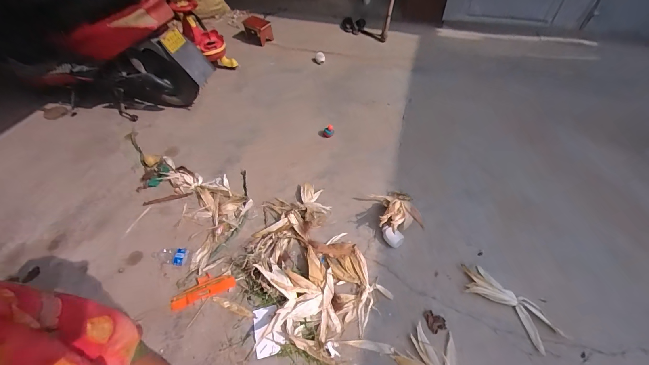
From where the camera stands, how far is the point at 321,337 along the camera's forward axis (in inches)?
47.70

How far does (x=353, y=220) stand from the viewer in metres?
1.616

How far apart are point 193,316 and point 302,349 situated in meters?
0.521

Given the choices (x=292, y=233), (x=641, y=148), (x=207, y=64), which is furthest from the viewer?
(x=207, y=64)

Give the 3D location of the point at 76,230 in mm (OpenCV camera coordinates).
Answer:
(-1416, 276, 1719)

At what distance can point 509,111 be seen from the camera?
1.660 meters

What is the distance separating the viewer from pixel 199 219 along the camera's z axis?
166.5cm

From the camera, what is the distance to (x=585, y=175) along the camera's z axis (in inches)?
66.29

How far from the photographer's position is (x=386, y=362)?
1.179 m

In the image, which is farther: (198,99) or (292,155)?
(198,99)

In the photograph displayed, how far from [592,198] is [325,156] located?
1.538 metres

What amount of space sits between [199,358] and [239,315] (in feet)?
0.702

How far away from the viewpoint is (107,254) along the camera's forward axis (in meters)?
1.550

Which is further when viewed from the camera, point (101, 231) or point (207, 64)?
point (207, 64)

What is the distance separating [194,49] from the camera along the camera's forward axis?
1988 mm

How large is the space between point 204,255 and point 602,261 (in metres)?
2.139

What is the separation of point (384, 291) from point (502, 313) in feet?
1.665

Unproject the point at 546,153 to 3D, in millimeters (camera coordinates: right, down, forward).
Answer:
(1252, -163, 1697)

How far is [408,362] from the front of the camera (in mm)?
1166

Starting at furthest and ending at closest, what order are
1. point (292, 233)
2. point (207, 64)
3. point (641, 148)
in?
point (207, 64) > point (641, 148) > point (292, 233)

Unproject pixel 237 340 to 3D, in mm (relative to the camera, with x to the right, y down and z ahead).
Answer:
(-365, 660, 1257)

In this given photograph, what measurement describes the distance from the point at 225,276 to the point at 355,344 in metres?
0.662
